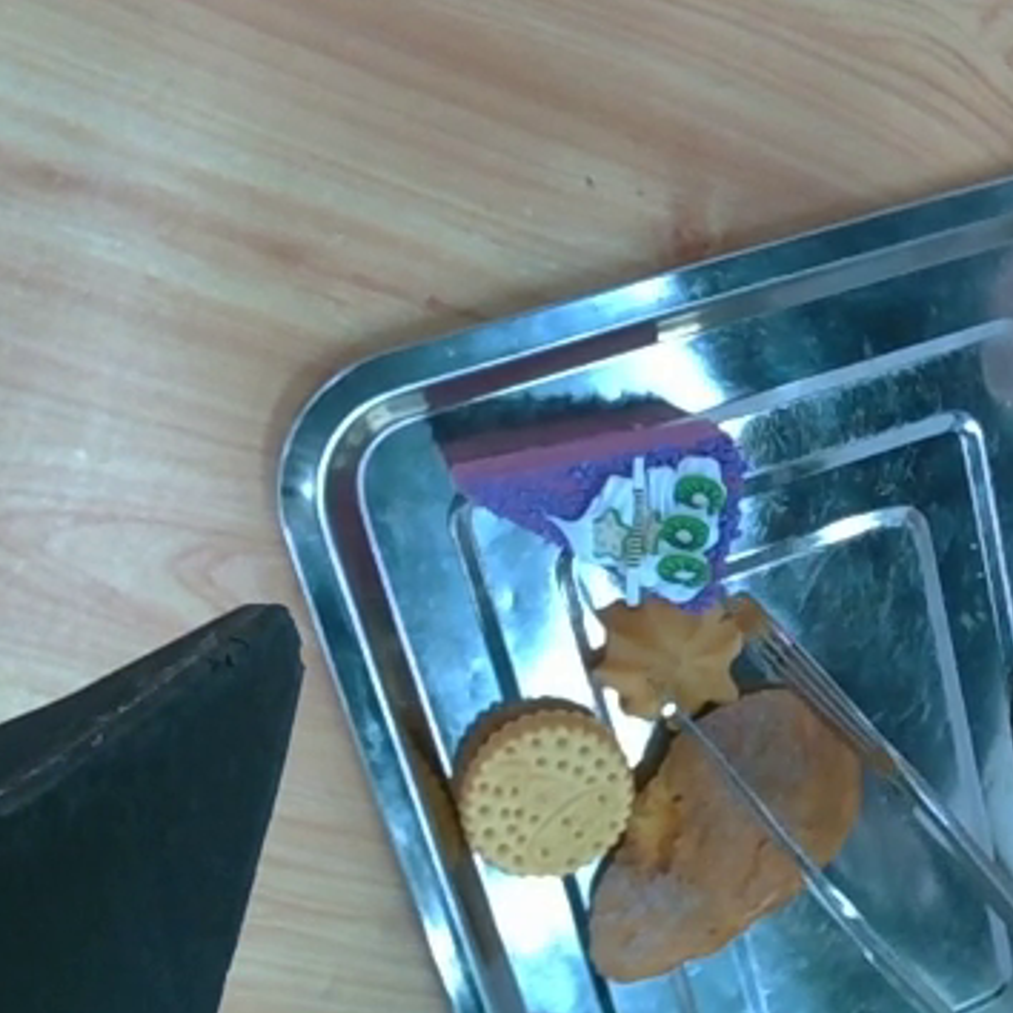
Operator: From this photo, how wide is the brown pastry @ <736, 842>? Measure in cm.
Robot: 5.5 cm.
Operator: Point to a round cookie, then give the depth in cm.
Robot: <539, 785>, 33.6 cm
Operator: Give the pixel coordinates of a purple cake.
Robot: <610, 493>
